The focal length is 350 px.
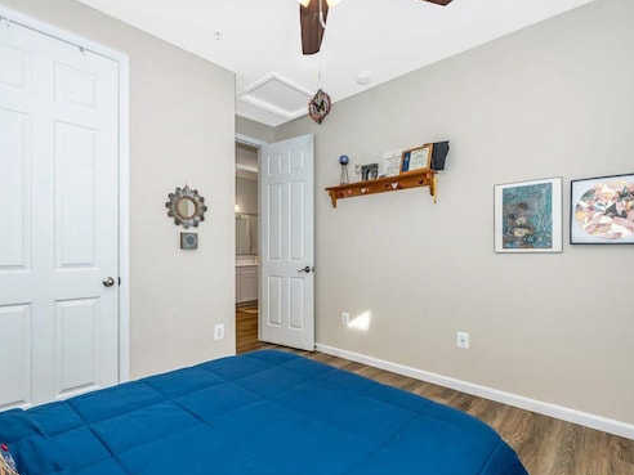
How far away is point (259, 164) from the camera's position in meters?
4.41

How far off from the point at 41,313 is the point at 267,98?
9.39 ft

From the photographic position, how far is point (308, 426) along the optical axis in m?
1.11

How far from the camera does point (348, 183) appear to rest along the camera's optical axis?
3.61 m

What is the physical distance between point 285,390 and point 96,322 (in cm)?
170

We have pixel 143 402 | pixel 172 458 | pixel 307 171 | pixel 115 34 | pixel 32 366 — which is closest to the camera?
pixel 172 458

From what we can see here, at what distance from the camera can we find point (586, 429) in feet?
7.47

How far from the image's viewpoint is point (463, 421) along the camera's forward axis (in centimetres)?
117

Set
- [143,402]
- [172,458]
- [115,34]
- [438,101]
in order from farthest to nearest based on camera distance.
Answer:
[438,101]
[115,34]
[143,402]
[172,458]

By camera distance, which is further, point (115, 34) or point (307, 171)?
point (307, 171)

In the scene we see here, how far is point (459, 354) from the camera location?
9.51 feet

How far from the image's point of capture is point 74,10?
2340 millimetres

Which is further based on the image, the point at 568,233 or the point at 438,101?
the point at 438,101

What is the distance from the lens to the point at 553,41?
2.55m

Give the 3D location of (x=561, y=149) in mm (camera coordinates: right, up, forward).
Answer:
(1667, 594, 2475)

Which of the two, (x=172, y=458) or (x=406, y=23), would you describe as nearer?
(x=172, y=458)

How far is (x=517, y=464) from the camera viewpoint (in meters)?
1.12

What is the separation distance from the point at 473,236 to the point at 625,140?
3.49 feet

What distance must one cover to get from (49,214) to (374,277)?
2.68 meters

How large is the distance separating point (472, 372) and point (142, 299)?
2664 mm

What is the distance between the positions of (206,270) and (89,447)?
2079mm

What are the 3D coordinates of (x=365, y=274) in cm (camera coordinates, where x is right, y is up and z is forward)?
(48, -39, 355)

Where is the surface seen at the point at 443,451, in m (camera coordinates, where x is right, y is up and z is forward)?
(0.36, -0.62, 0.99)
